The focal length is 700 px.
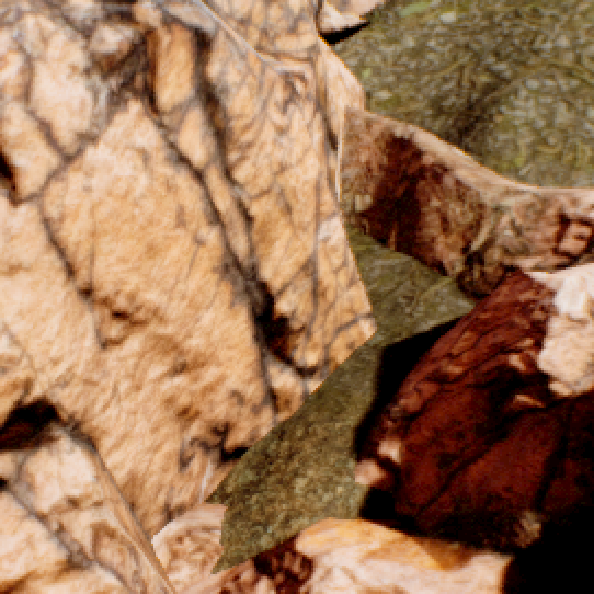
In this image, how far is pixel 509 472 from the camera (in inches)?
625

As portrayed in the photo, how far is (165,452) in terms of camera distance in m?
16.3

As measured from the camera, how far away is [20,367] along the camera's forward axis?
11.9 m

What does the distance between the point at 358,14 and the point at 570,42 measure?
11.4 m

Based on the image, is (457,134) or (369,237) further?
(457,134)

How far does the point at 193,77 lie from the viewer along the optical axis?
14533 millimetres

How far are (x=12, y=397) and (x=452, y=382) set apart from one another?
36.6 ft

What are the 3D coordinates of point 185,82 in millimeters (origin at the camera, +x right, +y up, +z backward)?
(-2352, 4317, -14419)

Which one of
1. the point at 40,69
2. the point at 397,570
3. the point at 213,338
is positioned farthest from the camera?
the point at 213,338

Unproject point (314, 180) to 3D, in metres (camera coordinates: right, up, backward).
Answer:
(0.33, 3.00, -19.10)

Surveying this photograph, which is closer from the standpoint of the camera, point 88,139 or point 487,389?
point 88,139

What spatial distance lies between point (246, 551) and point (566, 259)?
12.7m

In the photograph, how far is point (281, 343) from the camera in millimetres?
19259

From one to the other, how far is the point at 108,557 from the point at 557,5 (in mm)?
30847

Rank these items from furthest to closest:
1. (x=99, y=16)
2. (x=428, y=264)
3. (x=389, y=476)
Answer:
1. (x=428, y=264)
2. (x=389, y=476)
3. (x=99, y=16)

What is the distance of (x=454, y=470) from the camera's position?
55.5 feet

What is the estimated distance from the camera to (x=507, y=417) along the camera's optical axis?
16.6 m

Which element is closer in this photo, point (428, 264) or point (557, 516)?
point (557, 516)

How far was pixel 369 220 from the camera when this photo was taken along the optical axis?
2694cm

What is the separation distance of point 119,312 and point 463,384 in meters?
8.90

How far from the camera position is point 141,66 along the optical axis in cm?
1359

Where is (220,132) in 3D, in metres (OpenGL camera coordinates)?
(-1.76, 3.53, -15.49)

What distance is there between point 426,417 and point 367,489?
2.37 metres
